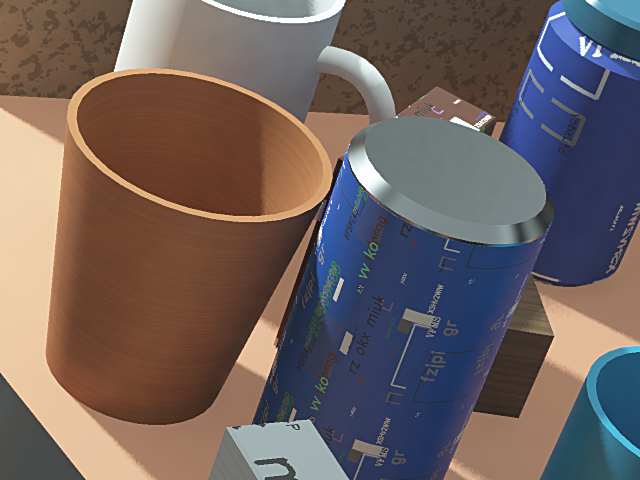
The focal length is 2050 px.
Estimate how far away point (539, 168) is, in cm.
79.4
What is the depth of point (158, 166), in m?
0.697
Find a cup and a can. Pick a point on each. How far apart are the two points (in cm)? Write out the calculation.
Cup: at (160, 262), depth ≈ 62.9 cm
Can: at (407, 295), depth ≈ 60.9 cm
Gap in the image plane ≈ 7.5 cm
Depth gap = 62.9 - 60.9 = 2.0 cm
Distance = sqrt(gap in the image plane^2 + depth gap^2) = sqrt(7.5^2 + 2.0^2) = 7.8 cm
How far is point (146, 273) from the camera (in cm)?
63.3
